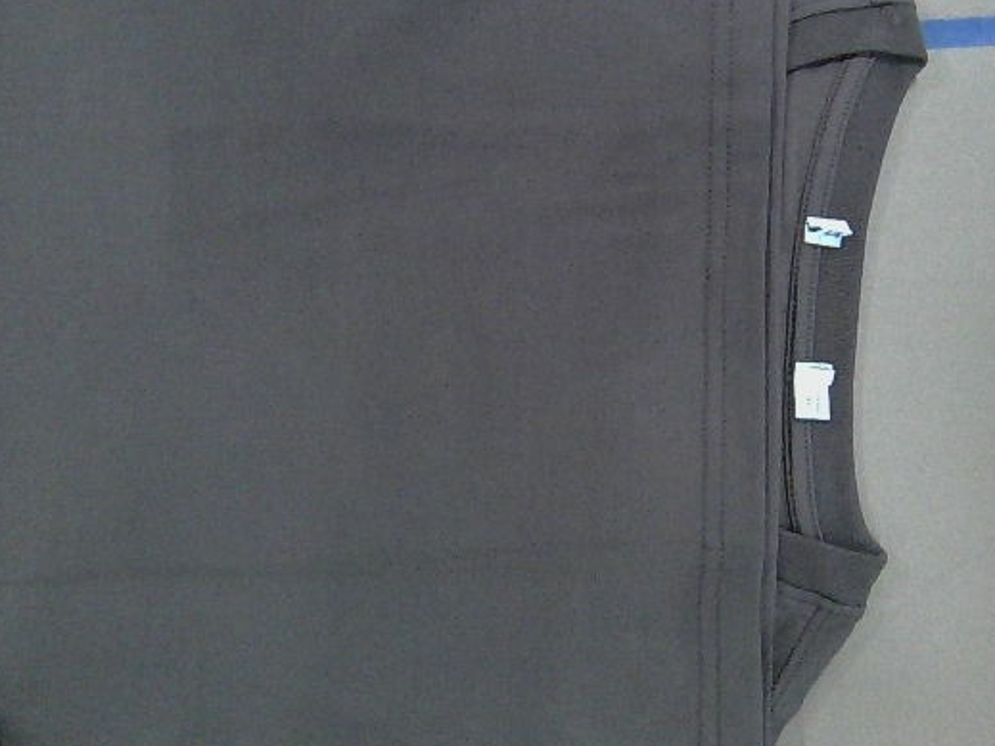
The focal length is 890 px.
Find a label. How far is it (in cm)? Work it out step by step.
Pixel: (813, 374)
Edges: (814, 363), (814, 419)
Apparent size = 419 - 363 = 56 px
Real size ≈ 1.9 cm
Depth = focal length * real size / apparent size = 890 * 1.9 / 56 = 30.2 cm
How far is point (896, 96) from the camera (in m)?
0.30
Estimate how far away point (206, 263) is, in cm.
32.7
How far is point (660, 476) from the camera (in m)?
0.30
